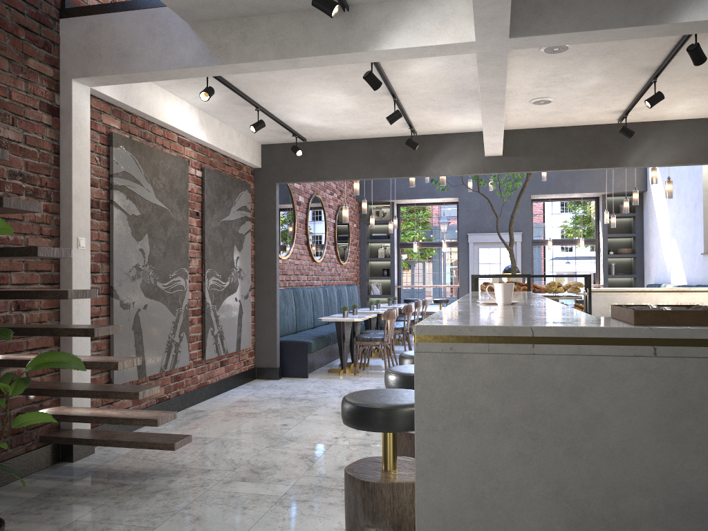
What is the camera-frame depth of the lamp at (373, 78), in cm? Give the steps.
Edge pixels: (371, 63), (381, 85)
Real span across the line of sight ≈ 18.5 cm
Apparent span = √((381 - 371)² + (85 - 63)²) = 24 px
Focal length ≈ 610 px
Depth = focal length · real span / apparent span = 610 · 18.5 / 24 = 470.2 cm
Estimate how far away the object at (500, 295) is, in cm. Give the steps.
Edge pixels: (479, 301), (518, 301)
Real span across the line of sight ≈ 17.9 cm
Apparent span = 518 - 479 = 39 px
Depth = focal length · real span / apparent span = 610 · 17.9 / 39 = 280.0 cm
